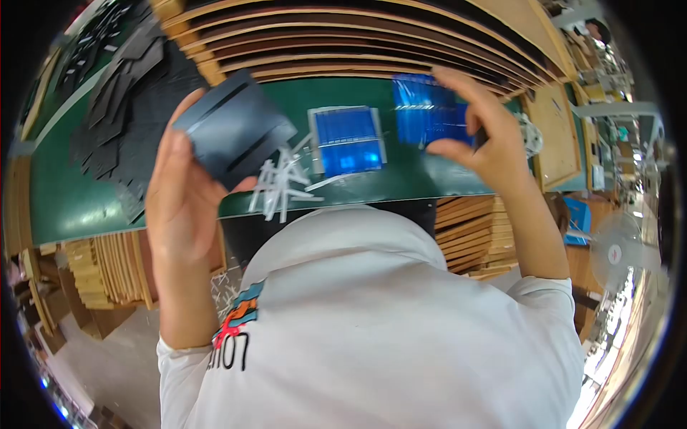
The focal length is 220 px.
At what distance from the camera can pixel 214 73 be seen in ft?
0.545

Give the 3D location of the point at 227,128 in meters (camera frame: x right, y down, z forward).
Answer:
(-0.089, -0.074, 0.149)

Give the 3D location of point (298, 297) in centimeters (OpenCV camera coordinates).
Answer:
(-3.2, 6.1, 16.5)

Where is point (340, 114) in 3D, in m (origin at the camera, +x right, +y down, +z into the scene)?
(0.002, -0.120, 0.230)

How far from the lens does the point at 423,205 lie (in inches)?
17.52

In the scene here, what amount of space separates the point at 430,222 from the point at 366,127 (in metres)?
0.301

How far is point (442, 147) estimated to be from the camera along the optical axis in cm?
18.2

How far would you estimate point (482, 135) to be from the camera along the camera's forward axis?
6.23 inches

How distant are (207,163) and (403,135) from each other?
0.582 ft

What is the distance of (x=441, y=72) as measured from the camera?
145mm

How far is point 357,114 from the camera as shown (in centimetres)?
23.4

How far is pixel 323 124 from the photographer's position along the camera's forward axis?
228 millimetres

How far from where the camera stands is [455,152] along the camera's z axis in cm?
17.5

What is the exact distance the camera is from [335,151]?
0.771 feet
